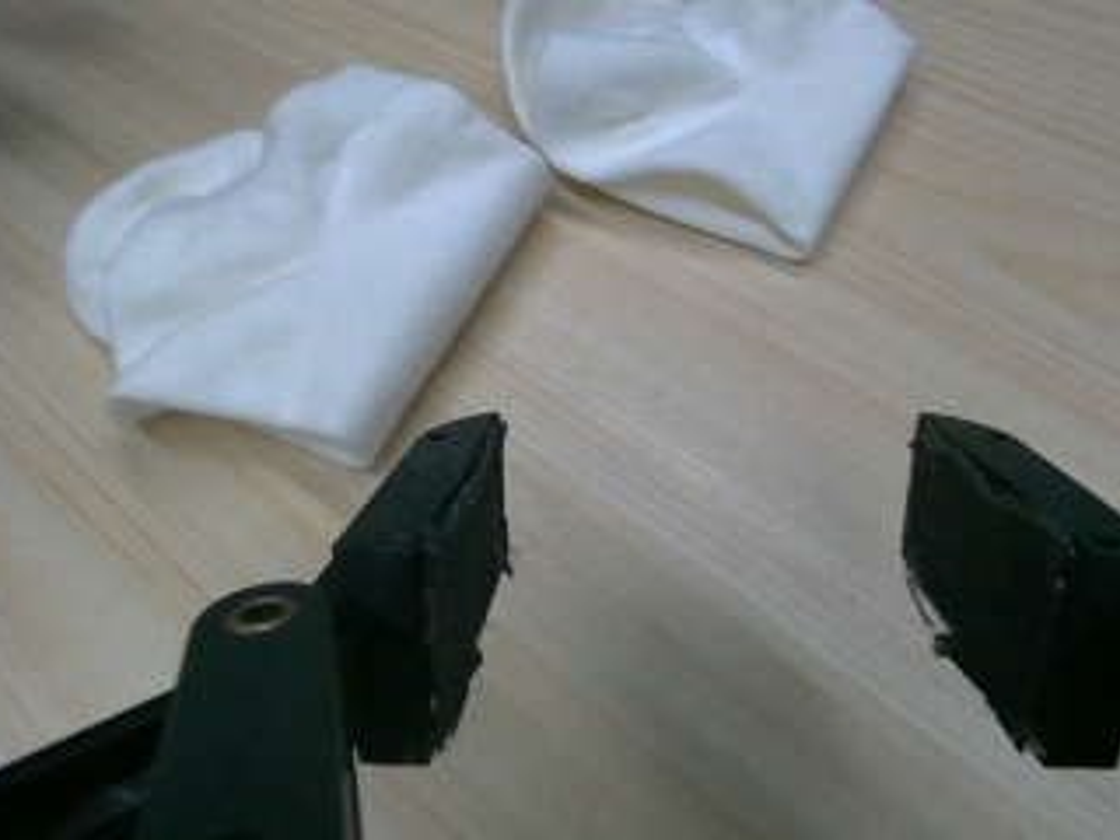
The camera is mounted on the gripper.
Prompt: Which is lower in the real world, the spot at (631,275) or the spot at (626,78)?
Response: the spot at (631,275)

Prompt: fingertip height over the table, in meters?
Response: 0.032 m

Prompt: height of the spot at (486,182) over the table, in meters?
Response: 0.019 m

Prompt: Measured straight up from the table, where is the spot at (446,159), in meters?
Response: 0.023 m

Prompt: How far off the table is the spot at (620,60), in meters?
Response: 0.024 m

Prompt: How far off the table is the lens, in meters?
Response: 0.131 m

